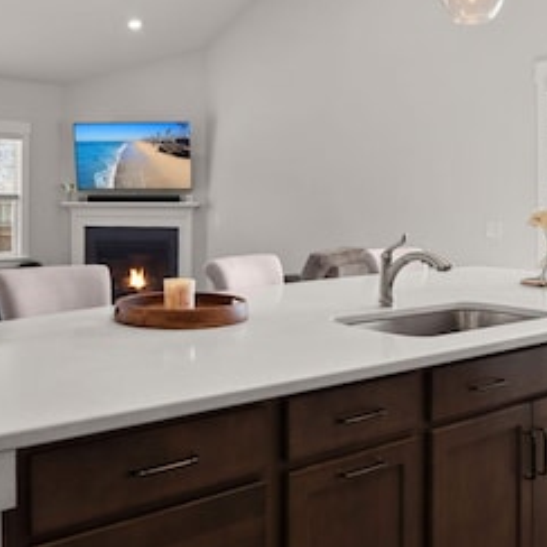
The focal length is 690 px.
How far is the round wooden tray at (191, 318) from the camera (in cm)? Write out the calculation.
Endpoints: (113, 311), (247, 311)
Actual size ≈ 36.0 cm
Size in the image = 247 − 113 = 134 px
Distance from the camera = focal length × actual size ÷ size in the image = 690 × 36.0 ÷ 134 = 185.4 cm
